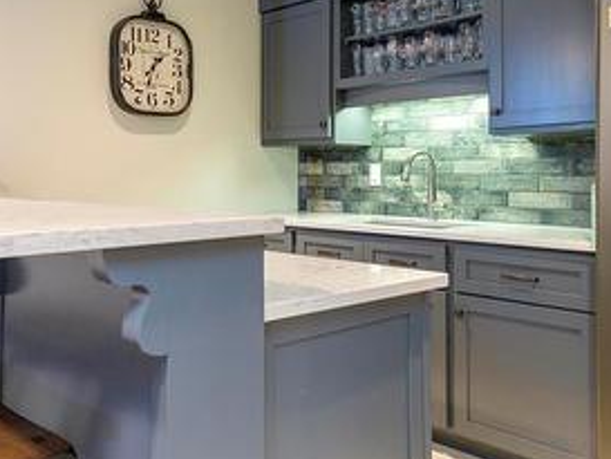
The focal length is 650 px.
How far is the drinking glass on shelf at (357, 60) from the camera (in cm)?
351.2
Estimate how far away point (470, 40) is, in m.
3.039
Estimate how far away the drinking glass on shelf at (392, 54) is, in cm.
333.4
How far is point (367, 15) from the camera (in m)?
3.432
